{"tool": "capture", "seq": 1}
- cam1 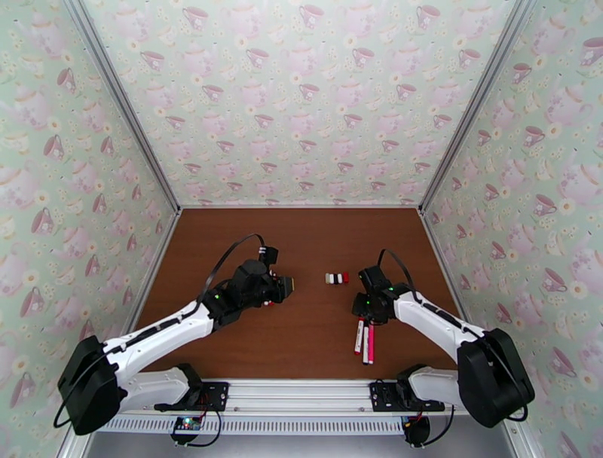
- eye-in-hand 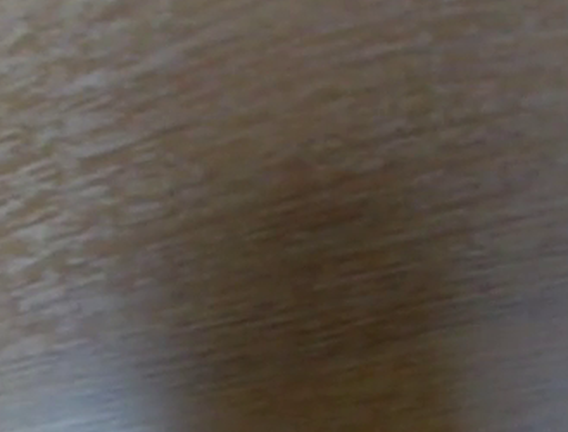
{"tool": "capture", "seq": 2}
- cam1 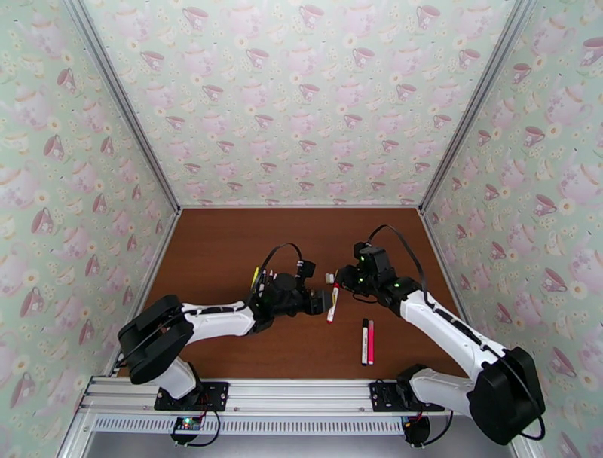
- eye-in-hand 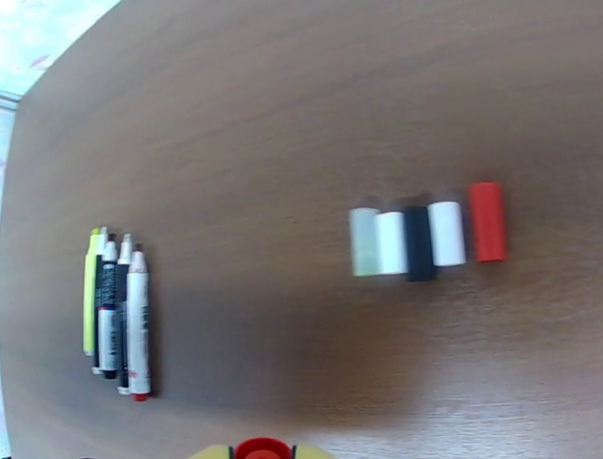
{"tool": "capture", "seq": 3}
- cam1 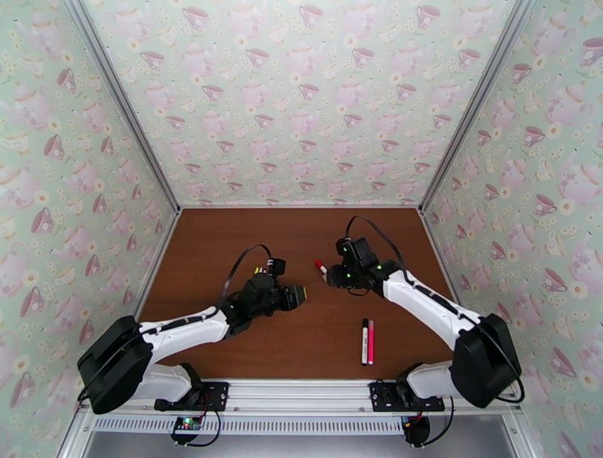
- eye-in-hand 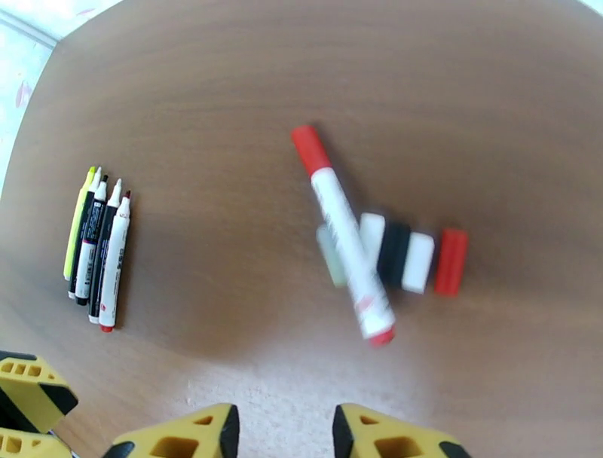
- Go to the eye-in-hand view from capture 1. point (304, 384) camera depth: 11 centimeters
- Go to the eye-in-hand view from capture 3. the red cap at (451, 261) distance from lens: 17 centimeters
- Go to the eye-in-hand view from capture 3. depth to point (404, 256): 18 centimeters
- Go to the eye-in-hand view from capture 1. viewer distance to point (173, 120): 11 centimeters
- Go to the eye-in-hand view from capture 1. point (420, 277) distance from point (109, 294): 5 centimeters
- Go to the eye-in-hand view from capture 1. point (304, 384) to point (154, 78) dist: 5 centimeters
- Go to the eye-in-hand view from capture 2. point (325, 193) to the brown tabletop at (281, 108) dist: 7 centimeters
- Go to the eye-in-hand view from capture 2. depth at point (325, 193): 24 centimeters
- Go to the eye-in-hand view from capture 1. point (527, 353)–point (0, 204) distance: 8 centimeters
